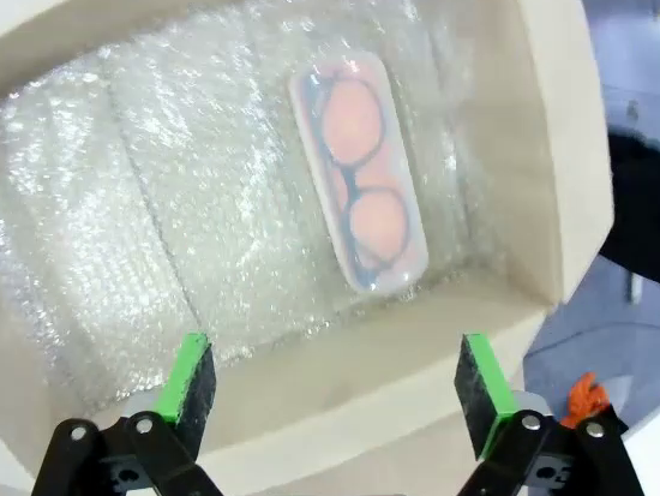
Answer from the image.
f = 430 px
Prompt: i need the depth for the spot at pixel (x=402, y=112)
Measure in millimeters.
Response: 285

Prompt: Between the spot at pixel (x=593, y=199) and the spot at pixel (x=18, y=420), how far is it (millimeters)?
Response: 419

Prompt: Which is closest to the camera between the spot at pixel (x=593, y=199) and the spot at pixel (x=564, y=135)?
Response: spot at pixel (x=564, y=135)

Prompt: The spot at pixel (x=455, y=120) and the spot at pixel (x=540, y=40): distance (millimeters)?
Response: 91

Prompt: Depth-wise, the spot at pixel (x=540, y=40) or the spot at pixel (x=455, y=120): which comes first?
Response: spot at pixel (x=540, y=40)

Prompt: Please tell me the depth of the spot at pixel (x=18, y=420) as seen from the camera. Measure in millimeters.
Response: 216

